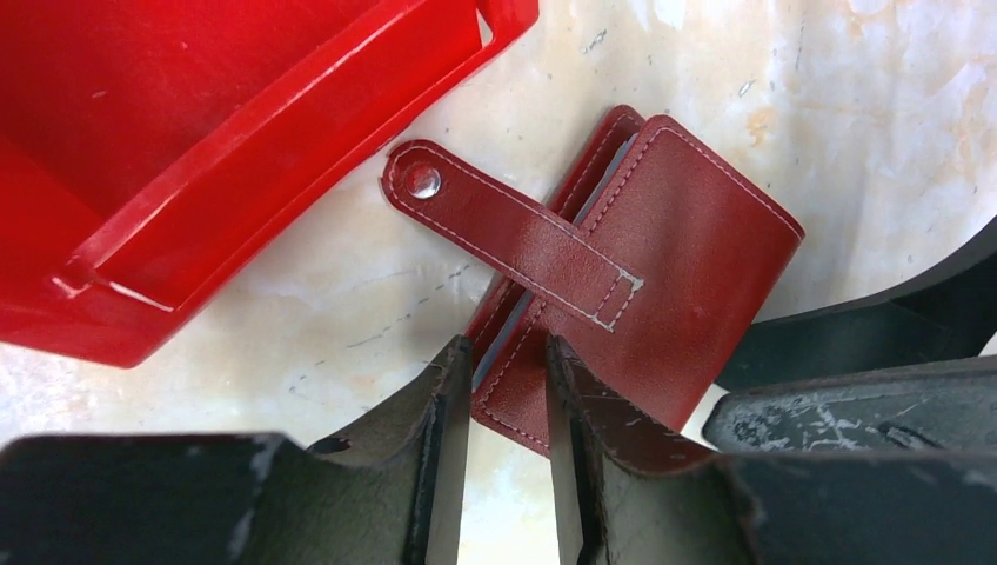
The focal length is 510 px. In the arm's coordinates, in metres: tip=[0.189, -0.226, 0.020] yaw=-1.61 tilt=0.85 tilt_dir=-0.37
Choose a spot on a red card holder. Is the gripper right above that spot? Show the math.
Red card holder: at (642, 265)
Going straight down, the gripper lands at: (506, 348)
Gap right in the image: about 0.039 m
Gap up in the image: about 0.025 m
Image right, in the arm's axes = (cos(yaw), sin(yaw)) = (cos(-1.61), sin(-1.61)) = (-0.039, -0.999)
Image up, in the arm's axes = (-sin(yaw), cos(yaw)) = (0.999, -0.039)
Move = gap right * image right + gap up * image up = 0.039 * (-0.039, -0.999) + 0.025 * (0.999, -0.039) = (0.023, -0.040) m
New position = tip + move = (0.189, -0.226) + (0.023, -0.040) = (0.212, -0.266) m
Distance to move = sqrt(0.023^2 + (-0.040)^2) = 0.046 m
Lined up (within 0.02 m)? 0.046 >= 0.02, so no
